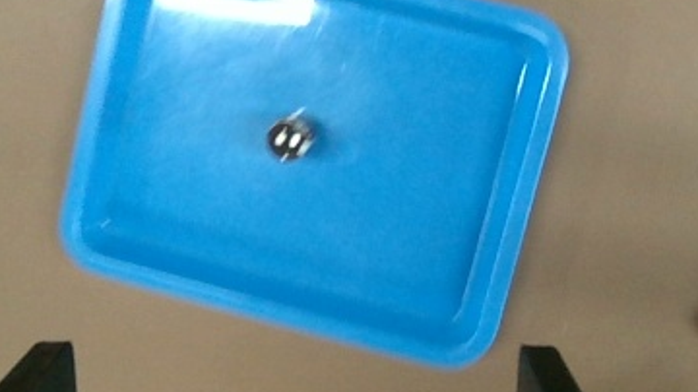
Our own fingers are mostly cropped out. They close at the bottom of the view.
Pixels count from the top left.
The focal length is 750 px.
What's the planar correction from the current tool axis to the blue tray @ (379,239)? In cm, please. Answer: Right: 3.7 centimetres; down: 7.7 centimetres.
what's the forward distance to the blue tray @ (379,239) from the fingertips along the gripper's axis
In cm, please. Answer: 40.5 centimetres.
